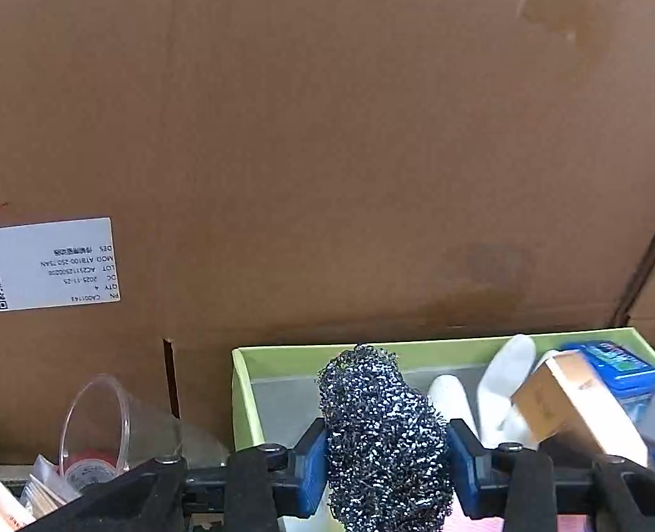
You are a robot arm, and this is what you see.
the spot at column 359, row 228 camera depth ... 210 millimetres
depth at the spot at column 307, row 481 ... 94 millimetres
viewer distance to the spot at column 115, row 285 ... 186 millimetres
